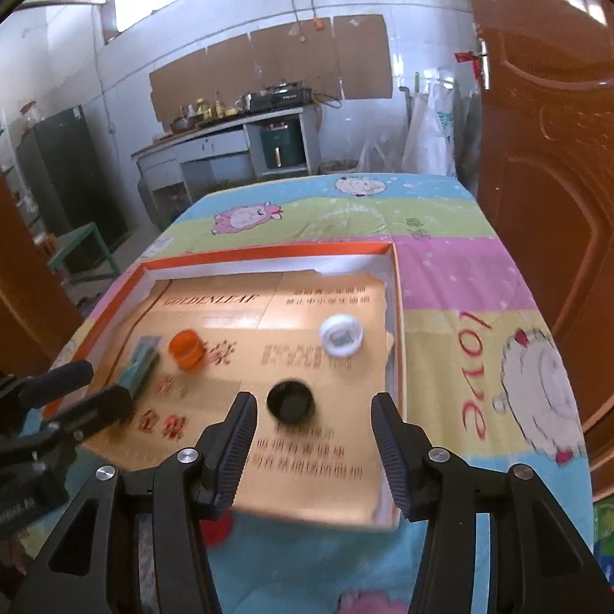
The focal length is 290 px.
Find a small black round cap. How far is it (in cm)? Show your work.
Position in the image: (291, 399)
Opposite edges: (285, 380), (295, 423)
Span in the image = sqrt((295 - 285)^2 + (423 - 380)^2) = 44 px
Actual span ≈ 2.8 cm
Distance = focal length * actual span / span in the image = 290 * 2.8 / 44 = 18.5 cm
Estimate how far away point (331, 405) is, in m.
0.184
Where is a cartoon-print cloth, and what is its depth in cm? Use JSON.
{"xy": [490, 395], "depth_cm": 17.2}
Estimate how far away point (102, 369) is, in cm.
23.7
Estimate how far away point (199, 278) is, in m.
0.318
